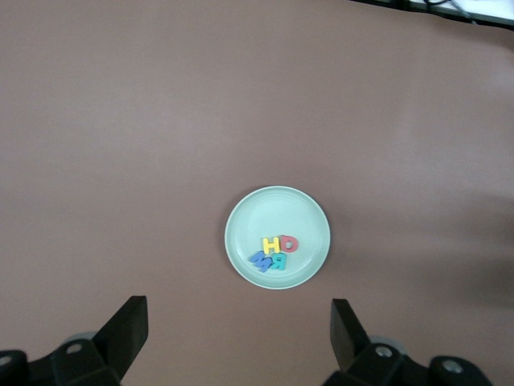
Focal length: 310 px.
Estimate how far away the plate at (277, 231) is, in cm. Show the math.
Real span ≈ 19.9 cm
Edges: (225, 237), (329, 237)
Apparent span = 329 − 225 = 104 px
Distance from the camera = focal length × real span ÷ apparent span = 310 × 19.9 ÷ 104 = 59.3 cm
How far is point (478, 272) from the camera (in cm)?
63.2
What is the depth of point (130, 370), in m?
0.640
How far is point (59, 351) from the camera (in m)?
0.103
